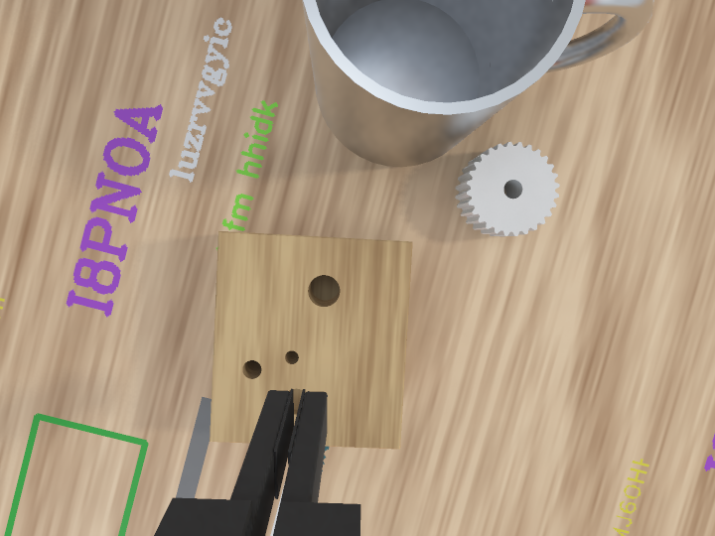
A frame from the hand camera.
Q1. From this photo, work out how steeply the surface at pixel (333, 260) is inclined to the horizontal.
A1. around 0 degrees

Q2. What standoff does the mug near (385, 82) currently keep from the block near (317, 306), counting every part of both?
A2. around 3.3cm

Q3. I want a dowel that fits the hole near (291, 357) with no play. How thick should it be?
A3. around 0.5cm

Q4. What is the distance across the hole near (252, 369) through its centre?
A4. around 0.7cm

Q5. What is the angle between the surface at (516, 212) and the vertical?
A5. around 90 degrees

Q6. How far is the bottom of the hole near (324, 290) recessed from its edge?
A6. around 2.3cm

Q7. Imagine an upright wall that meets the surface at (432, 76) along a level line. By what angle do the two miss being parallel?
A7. around 90 degrees

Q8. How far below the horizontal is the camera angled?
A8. around 86 degrees

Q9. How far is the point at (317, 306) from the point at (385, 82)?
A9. around 10.1cm

